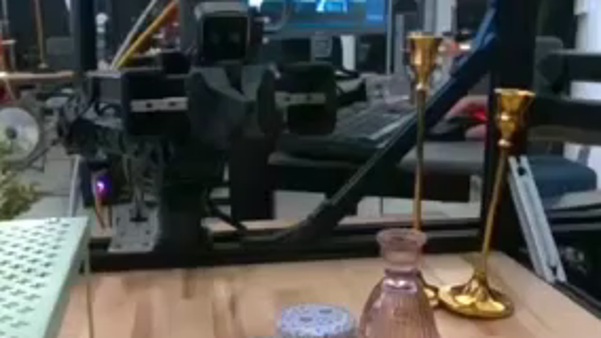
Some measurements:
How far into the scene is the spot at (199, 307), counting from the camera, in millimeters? 515 mm.
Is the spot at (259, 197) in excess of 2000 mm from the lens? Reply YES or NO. NO.
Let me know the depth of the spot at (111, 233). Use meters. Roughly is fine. 0.68 m.
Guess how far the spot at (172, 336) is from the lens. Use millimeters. 468 mm.
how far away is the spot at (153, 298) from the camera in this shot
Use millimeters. 527 mm.
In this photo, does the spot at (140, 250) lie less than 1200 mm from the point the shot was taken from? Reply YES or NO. YES.
